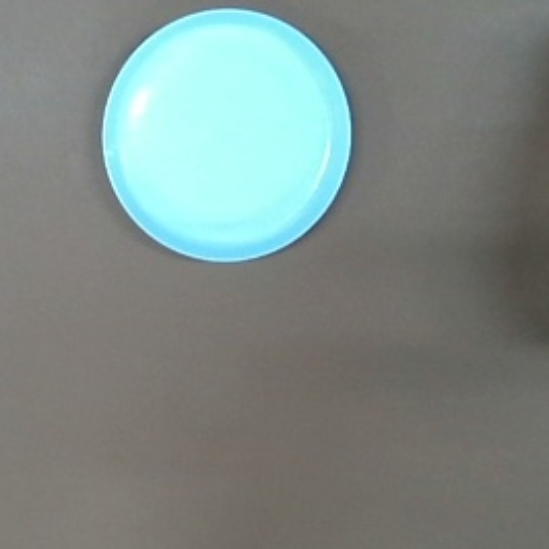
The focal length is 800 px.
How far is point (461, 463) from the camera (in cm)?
66.3
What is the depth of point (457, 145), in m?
0.614
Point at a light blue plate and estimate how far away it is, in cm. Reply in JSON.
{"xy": [225, 114], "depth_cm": 60.6}
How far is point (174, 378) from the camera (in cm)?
65.6
